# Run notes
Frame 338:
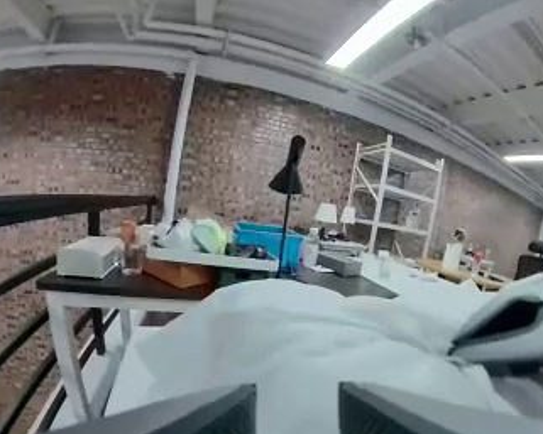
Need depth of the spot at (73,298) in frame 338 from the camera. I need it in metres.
0.61 m.
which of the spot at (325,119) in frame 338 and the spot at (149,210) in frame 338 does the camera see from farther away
The spot at (325,119) in frame 338.
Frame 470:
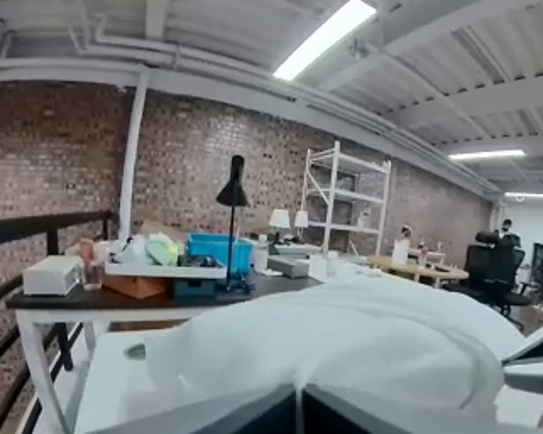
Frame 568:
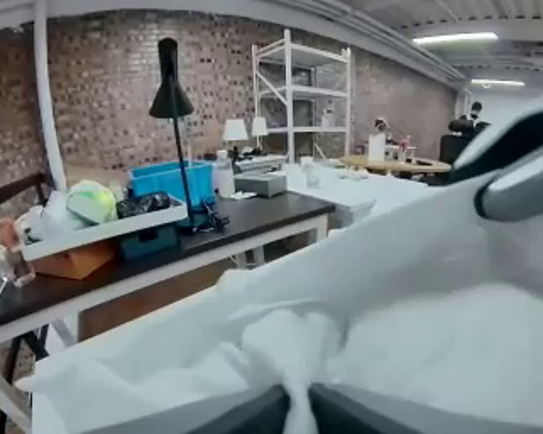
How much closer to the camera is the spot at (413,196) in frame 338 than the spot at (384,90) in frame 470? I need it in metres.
0.45 m.
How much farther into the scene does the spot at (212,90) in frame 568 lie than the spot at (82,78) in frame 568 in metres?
0.72 m.
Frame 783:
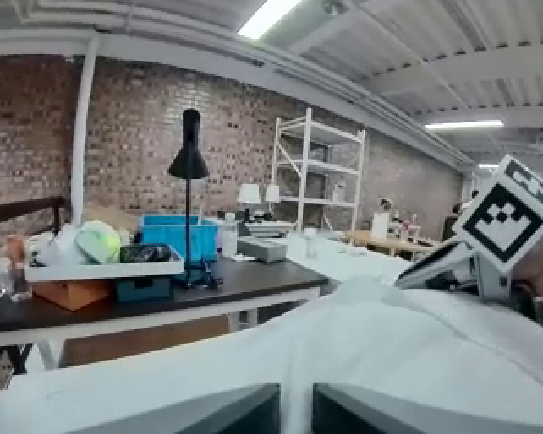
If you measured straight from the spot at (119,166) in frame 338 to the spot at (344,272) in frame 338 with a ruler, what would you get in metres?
2.62 m.
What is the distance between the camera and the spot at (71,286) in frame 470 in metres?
0.73 m.
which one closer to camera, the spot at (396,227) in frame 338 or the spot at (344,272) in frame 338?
The spot at (344,272) in frame 338.
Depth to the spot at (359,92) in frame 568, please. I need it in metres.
3.96 m.
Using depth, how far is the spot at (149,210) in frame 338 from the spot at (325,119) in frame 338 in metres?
2.32 m.
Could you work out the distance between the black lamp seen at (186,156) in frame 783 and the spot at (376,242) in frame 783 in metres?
1.64 m.
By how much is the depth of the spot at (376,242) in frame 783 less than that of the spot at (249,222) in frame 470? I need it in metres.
1.27 m.
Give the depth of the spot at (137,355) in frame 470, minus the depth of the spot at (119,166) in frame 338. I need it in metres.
-2.19 m.
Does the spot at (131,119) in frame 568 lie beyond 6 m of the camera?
No.
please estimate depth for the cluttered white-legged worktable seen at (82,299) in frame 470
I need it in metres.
0.67 m.
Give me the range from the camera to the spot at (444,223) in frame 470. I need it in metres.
4.97 m.
